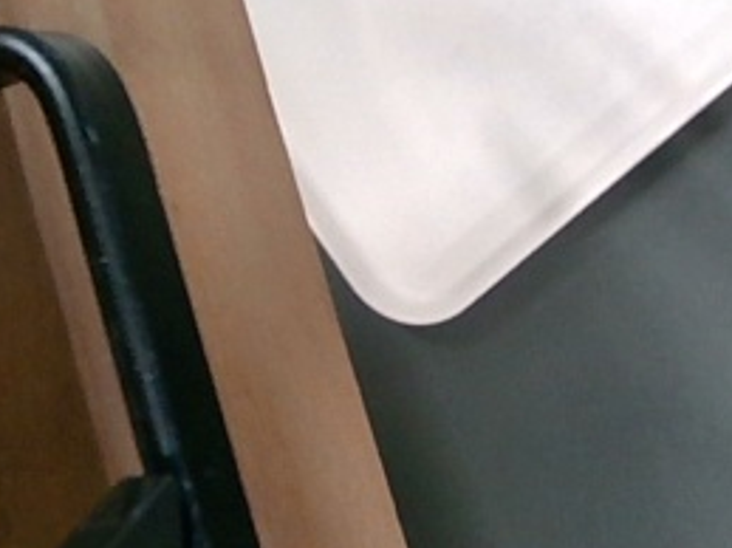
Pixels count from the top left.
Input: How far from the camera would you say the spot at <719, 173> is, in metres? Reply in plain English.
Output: The spot at <719, 173> is at a depth of 0.380 m.
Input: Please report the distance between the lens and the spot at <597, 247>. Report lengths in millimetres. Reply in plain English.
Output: The camera sees the spot at <597, 247> at a depth of 406 mm.
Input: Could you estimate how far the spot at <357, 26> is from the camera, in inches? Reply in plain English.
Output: Relative to the camera, the spot at <357, 26> sits at a depth of 17.3 in.
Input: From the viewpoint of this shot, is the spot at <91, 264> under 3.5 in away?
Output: no
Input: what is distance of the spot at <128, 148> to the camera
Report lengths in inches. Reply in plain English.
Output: From the viewpoint of this photo, the spot at <128, 148> is 7.0 in away.
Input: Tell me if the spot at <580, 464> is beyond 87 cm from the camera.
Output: no
